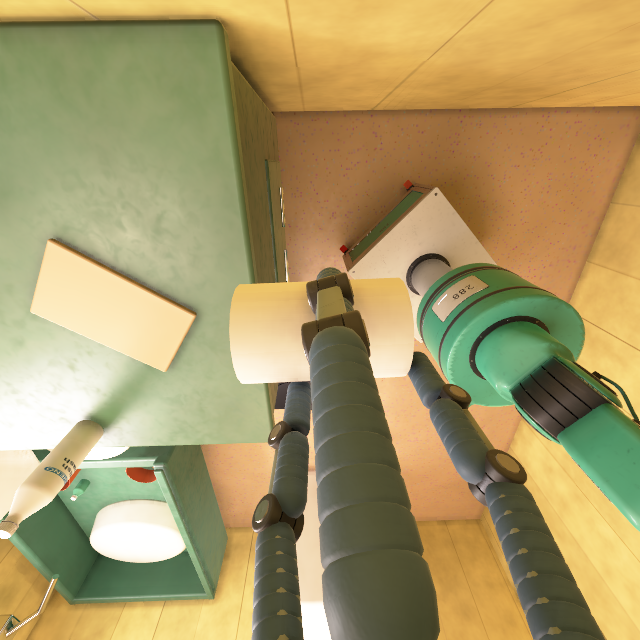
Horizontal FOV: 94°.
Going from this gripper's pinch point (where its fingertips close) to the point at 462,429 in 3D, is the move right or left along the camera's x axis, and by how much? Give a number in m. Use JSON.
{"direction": "right", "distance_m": 0.044}

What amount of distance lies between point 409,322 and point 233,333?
9.5 centimetres

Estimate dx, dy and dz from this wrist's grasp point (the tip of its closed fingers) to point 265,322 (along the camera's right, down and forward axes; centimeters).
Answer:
(-4.8, -2.0, -1.3)

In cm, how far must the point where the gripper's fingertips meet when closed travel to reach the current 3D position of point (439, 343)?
69.9

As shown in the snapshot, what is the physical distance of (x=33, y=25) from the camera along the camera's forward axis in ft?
1.515

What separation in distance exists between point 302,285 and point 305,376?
54 millimetres

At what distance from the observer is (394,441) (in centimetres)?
227.0

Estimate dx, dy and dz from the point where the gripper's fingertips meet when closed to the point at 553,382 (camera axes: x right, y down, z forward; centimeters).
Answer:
(41.5, 9.4, 37.4)

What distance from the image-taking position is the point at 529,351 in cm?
63.5

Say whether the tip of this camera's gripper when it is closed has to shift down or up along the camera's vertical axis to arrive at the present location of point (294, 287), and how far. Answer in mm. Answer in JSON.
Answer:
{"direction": "up", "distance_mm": 41}

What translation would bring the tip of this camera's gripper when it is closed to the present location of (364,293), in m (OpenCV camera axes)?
(0.007, -0.037, -0.007)

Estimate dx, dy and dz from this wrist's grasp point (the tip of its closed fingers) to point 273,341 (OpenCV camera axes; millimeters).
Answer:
(-43, -10, -14)

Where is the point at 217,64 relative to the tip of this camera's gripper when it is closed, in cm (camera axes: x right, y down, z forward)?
(-18.7, -44.4, 31.4)

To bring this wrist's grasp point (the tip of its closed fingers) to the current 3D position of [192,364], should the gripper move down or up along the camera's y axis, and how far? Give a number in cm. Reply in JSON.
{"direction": "down", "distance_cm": 9.4}

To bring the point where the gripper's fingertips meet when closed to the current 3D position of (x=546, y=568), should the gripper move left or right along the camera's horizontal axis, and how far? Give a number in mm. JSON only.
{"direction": "right", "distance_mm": 46}

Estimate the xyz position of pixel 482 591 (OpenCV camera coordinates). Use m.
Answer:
(1.279, 2.136, 2.322)

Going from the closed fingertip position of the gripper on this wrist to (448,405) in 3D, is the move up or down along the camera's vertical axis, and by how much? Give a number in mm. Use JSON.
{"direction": "down", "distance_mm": 19}

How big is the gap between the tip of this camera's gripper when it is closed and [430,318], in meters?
0.760

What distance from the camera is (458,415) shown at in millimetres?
136
